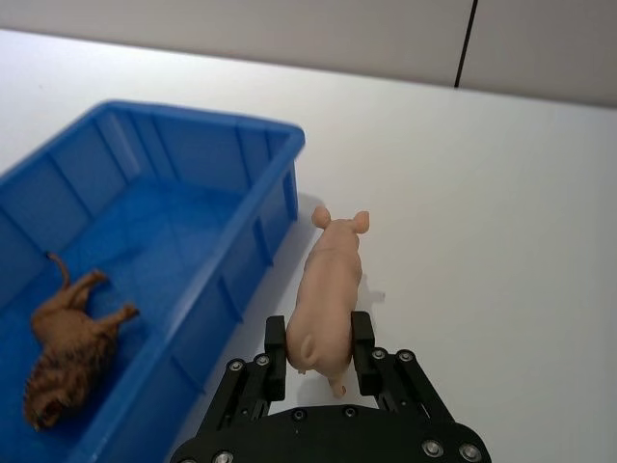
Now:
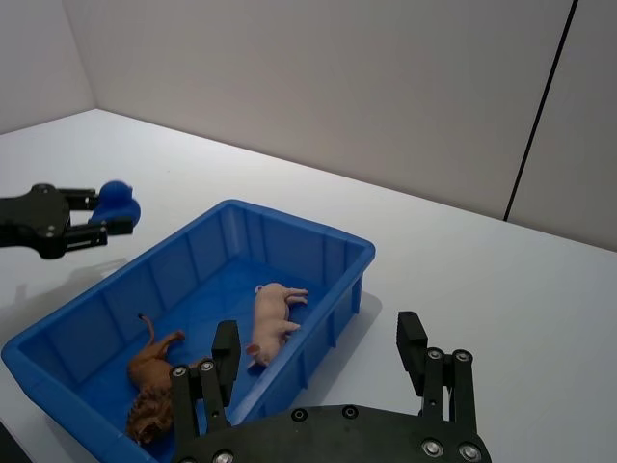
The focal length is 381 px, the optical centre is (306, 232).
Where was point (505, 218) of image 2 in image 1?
[456, 84]
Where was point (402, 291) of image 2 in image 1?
[347, 185]
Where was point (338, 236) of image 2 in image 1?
[255, 125]
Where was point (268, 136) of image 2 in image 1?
[162, 25]
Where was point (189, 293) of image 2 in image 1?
[80, 233]
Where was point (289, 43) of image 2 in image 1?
out of view
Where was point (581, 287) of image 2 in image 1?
[544, 149]
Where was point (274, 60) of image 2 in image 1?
out of view
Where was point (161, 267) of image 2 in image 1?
[21, 205]
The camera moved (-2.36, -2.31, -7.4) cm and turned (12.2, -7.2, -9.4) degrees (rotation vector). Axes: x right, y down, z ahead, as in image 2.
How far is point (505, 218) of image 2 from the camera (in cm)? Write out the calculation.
Match in image 1: (456, 84)
Lens distortion: small
Without the rotation = (456, 84) rotated by (-12.2, 7.2, 9.4) degrees = (521, 195)
Disparity in y = 195 - 218 = -23 px
Pixels from centre = 195 - 232 = -37 px
Depth = (focal length * move down - pixels from centre * move ahead) / disparity = (381 * (-2.31) - (-37) * (-7.4)) / (-23) = (-880.11 - 273.8) / (-23) = -1153.91 / (-23) = 50.2 cm
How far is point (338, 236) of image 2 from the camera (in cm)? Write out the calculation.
Match in image 1: (255, 125)
Lens distortion: small
Without the rotation = (255, 125) rotated by (-12.2, 7.2, 9.4) degrees = (315, 206)
Disparity in y = 206 - 236 = -30 px
Pixels from centre = 206 - 232 = -26 px
Depth = (focal length * move down - pixels from centre * move ahead) / disparity = (381 * (-2.31) - (-26) * (-7.4)) / (-30) = (-880.11 - 192.4) / (-30) = -1072.51 / (-30) = 35.8 cm
